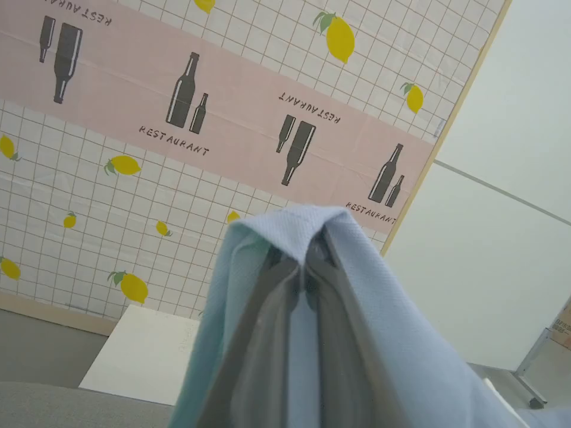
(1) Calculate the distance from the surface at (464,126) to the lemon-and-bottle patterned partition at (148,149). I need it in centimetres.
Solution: ~105.0 centimetres
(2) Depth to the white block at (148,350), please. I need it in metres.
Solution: ~0.767 metres
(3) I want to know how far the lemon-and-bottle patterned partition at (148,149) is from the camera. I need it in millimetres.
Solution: ~731 millimetres
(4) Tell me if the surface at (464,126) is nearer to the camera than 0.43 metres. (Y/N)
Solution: N
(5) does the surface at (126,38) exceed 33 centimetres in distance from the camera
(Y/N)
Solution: Y
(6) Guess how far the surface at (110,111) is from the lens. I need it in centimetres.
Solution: ~68.8 centimetres
